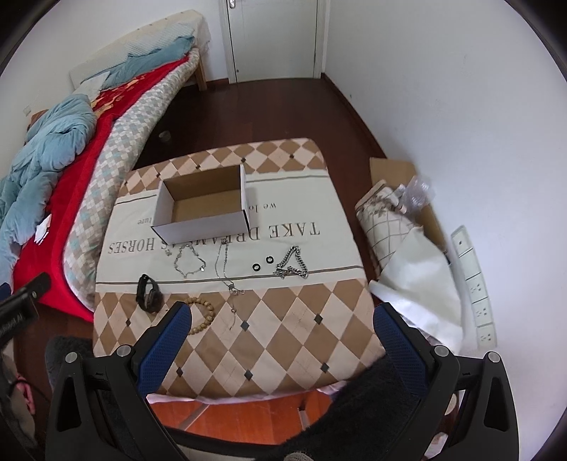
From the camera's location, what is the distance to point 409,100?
2.375 feet

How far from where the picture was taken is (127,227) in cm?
43.5

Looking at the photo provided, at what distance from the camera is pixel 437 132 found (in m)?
0.621

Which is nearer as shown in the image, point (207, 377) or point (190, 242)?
point (207, 377)

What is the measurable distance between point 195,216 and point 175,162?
218 millimetres

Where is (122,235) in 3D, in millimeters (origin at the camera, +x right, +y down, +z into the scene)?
(-384, -12, 424)

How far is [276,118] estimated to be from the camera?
138.5 cm

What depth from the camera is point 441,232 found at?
27.81 inches

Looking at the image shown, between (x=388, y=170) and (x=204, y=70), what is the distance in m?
2.029

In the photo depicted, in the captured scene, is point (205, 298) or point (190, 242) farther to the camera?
point (190, 242)

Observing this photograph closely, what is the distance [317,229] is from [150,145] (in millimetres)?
1546

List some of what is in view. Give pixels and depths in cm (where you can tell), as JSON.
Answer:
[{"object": "chunky silver chain", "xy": [292, 266]}, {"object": "open white cardboard box", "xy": [202, 222], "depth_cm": 36.8}, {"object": "wooden bead bracelet", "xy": [207, 317]}, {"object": "black watch", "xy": [149, 293], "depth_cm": 36.1}, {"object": "diamond-patterned cloth-covered table", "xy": [284, 355], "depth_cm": 31.6}]

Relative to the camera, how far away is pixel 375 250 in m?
0.719

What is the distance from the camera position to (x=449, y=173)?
0.617 metres

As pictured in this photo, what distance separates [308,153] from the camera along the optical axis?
0.532 meters

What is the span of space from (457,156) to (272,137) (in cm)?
106.2

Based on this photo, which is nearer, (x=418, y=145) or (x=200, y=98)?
(x=418, y=145)

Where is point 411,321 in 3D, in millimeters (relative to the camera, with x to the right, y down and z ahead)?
(415, 257, 577)
